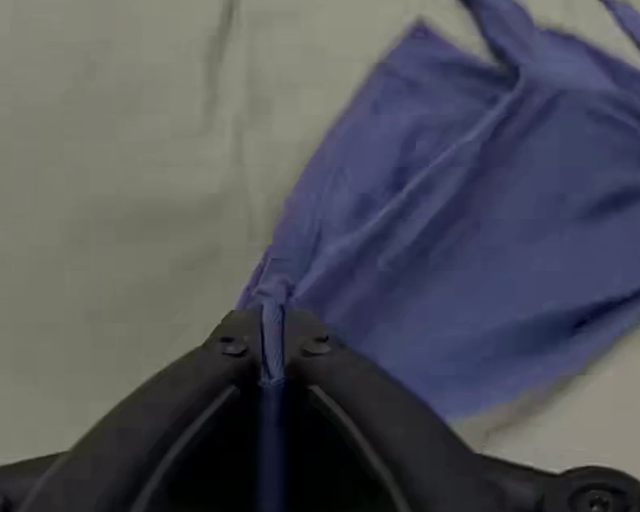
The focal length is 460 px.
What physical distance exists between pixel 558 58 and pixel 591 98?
0.089 m

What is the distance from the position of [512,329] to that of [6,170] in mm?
278

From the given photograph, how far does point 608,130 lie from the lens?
32.1cm

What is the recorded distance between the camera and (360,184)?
26.2cm

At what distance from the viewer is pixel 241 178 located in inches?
9.88

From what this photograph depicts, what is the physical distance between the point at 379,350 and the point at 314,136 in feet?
0.483

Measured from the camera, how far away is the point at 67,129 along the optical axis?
0.805ft

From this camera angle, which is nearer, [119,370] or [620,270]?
[119,370]

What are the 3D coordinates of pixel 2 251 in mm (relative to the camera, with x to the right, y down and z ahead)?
(-156, 8, 197)

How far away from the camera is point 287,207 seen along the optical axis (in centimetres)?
24.5

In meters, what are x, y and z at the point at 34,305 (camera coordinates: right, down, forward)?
(-0.129, 0.031, 0.189)

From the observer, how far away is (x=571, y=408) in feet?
0.717

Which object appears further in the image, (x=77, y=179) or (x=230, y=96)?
(x=230, y=96)

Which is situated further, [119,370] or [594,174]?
[594,174]

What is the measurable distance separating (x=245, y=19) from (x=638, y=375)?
0.381m

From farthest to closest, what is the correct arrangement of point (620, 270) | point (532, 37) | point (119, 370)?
point (532, 37) > point (620, 270) > point (119, 370)

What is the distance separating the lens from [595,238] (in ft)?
0.735

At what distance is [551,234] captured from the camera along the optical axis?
22.2 centimetres

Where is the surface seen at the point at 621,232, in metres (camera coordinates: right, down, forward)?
(0.168, -0.002, 0.228)

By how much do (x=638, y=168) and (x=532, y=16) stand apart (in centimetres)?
26.7

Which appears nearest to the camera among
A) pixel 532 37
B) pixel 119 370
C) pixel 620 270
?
pixel 119 370

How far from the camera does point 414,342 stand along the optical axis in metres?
0.192

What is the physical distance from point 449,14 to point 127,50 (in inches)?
12.15
